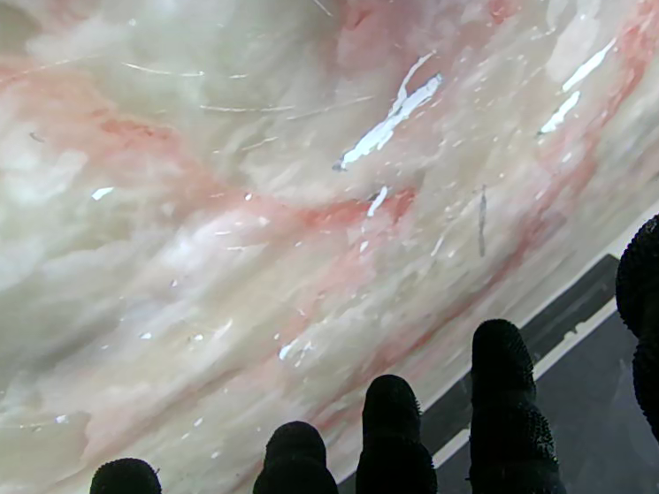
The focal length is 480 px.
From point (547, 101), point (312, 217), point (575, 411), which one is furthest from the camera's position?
point (575, 411)

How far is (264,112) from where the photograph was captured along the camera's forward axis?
0.16 metres

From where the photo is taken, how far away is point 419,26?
0.17 metres

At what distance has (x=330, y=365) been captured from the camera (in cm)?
32.9

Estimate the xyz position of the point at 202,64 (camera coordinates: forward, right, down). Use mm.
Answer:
(138, -32, -48)

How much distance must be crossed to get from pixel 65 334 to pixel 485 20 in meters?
0.19

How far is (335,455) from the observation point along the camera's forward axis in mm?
491

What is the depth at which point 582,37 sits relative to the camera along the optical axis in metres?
0.25

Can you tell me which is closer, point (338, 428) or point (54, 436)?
point (54, 436)

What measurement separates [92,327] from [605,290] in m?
0.56

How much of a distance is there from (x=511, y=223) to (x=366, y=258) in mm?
165

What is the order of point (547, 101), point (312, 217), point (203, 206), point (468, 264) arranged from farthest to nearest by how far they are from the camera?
point (468, 264) → point (547, 101) → point (312, 217) → point (203, 206)

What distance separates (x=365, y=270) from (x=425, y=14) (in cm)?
13.8

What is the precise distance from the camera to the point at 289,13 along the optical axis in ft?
0.47

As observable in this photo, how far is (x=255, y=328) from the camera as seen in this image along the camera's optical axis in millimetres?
241

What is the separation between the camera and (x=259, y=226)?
7.66 inches

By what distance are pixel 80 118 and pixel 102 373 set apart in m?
0.11

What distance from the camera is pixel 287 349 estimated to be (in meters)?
0.28

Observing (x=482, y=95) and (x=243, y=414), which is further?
(x=243, y=414)

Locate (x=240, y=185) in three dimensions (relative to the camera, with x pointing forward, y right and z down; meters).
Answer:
(0.174, -0.029, -0.021)

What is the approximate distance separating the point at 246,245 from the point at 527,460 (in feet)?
0.42

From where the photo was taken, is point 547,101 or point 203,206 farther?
point 547,101

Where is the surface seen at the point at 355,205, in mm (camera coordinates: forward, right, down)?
(223, 13, -19)
